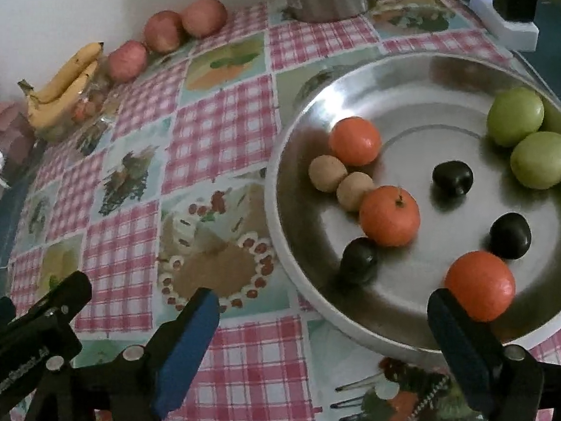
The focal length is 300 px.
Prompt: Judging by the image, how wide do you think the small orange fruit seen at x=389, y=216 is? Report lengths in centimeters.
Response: 3.5 cm

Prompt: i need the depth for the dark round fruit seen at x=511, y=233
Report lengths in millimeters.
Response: 149 mm

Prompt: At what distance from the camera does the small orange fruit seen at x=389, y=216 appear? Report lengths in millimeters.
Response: 163 mm

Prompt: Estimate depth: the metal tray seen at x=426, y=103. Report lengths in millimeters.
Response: 229 mm

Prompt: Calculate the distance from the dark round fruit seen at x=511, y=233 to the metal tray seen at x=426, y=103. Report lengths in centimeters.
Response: 13.2 cm

